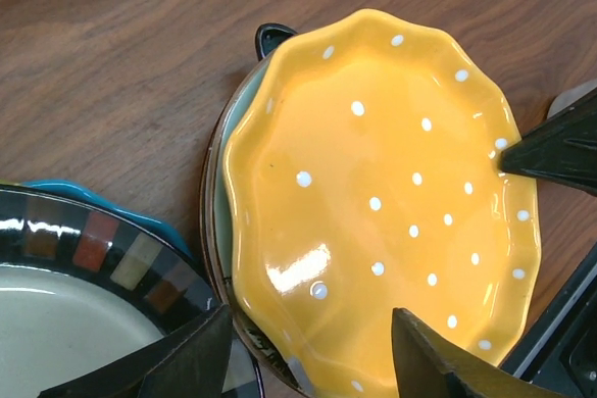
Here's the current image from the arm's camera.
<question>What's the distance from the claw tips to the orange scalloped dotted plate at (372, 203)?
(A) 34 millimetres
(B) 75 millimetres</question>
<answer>(B) 75 millimetres</answer>
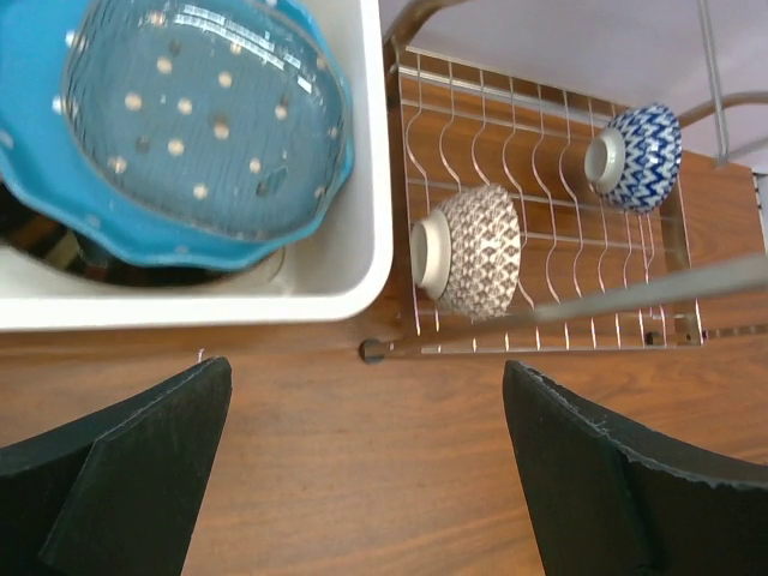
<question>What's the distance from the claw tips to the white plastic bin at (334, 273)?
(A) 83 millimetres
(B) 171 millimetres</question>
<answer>(B) 171 millimetres</answer>
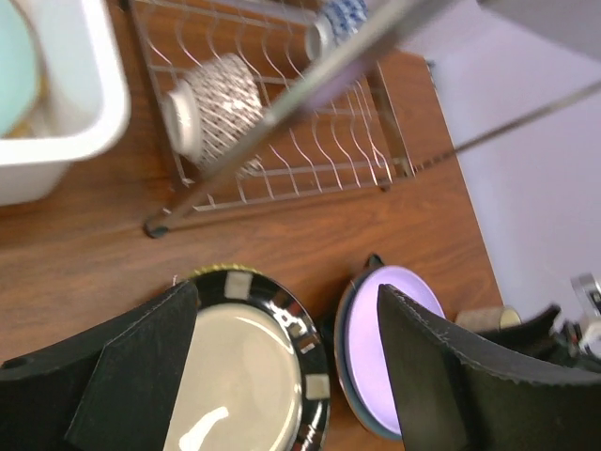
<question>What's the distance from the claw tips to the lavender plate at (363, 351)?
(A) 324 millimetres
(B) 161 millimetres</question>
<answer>(A) 324 millimetres</answer>
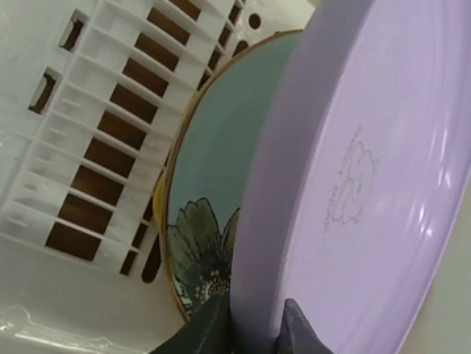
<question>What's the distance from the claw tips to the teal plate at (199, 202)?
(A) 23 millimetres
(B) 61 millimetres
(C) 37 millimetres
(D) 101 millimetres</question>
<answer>(D) 101 millimetres</answer>
